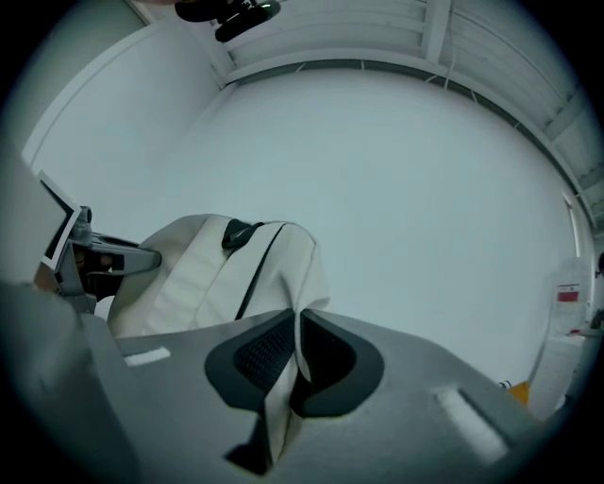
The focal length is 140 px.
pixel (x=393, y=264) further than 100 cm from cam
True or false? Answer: false
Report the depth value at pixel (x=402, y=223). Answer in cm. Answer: Estimated at 41.8 cm.
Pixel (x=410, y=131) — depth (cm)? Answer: Depth: 47.8 cm.
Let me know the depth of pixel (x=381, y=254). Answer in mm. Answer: Looks like 415 mm.
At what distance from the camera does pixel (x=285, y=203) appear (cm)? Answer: Close to 52.5 cm.
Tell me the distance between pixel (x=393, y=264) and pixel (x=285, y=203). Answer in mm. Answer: It's about 427 mm.
